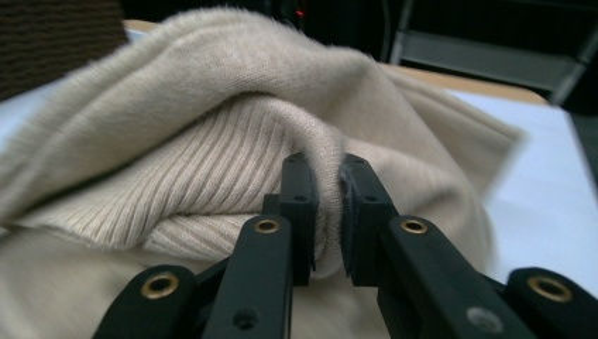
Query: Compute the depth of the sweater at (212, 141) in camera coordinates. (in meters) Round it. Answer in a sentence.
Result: Relative to the camera, the sweater at (212, 141) sits at a depth of 0.14 meters.
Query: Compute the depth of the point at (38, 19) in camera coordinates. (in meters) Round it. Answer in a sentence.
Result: Relative to the camera, the point at (38, 19) sits at a depth of 0.36 meters.
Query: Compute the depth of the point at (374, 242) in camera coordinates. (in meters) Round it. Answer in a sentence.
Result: Relative to the camera, the point at (374, 242) sits at a depth of 0.08 meters.
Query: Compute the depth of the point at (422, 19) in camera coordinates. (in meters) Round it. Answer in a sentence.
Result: Relative to the camera, the point at (422, 19) sits at a depth of 1.48 meters.
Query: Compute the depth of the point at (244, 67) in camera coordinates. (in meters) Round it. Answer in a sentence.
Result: Relative to the camera, the point at (244, 67) sits at a depth of 0.13 meters.
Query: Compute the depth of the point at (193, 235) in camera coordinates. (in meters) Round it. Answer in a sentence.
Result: Relative to the camera, the point at (193, 235) sits at a depth of 0.13 meters.
